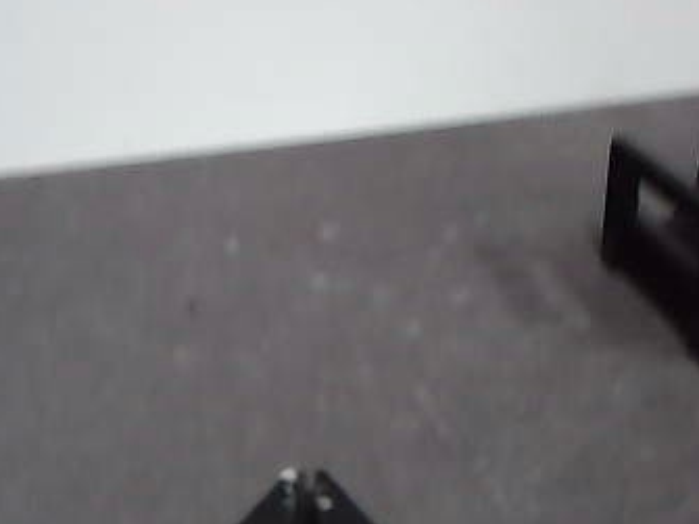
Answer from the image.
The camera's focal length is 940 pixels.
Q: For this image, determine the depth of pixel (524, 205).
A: 64.2 cm
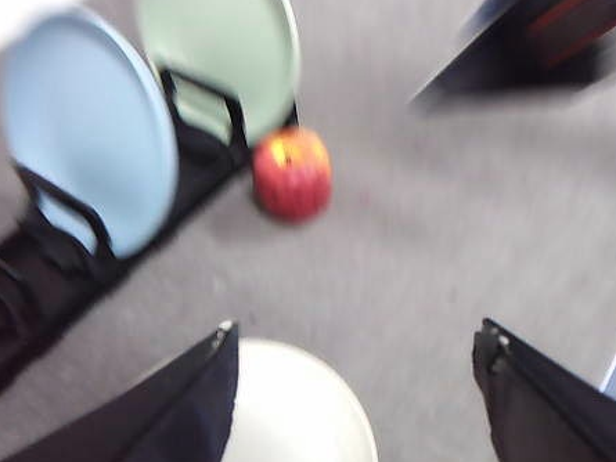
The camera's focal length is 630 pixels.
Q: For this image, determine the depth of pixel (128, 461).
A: 8.5 cm
